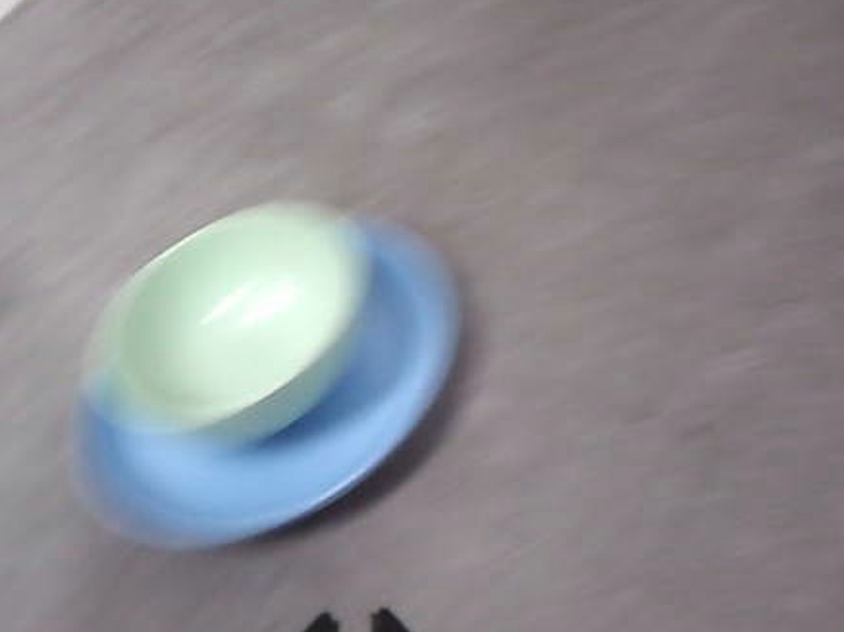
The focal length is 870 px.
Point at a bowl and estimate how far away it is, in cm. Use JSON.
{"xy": [226, 338], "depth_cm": 48.5}
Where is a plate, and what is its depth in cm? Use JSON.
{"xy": [178, 492], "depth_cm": 44.2}
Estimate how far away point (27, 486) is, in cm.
48.8
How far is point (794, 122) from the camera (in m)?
0.473
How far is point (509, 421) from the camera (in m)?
0.416
